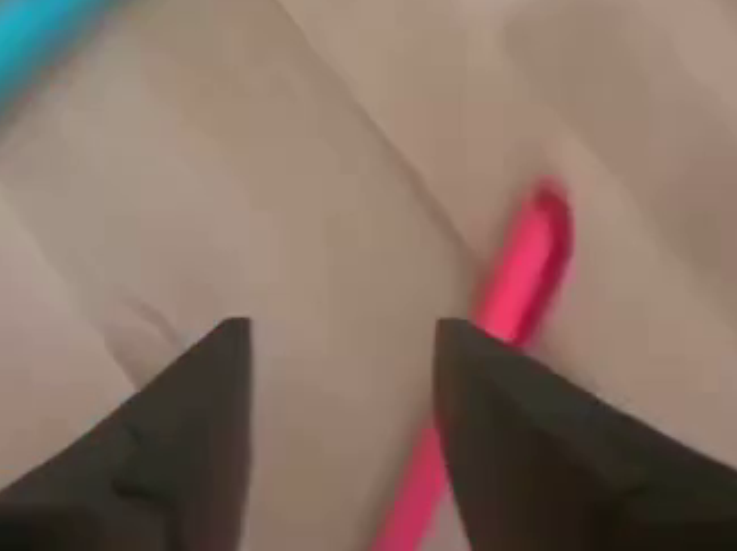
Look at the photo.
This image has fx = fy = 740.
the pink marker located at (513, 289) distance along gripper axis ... 7.6 centimeters
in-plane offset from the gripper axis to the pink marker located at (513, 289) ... right by 4.9 centimeters, then down by 2.6 centimeters
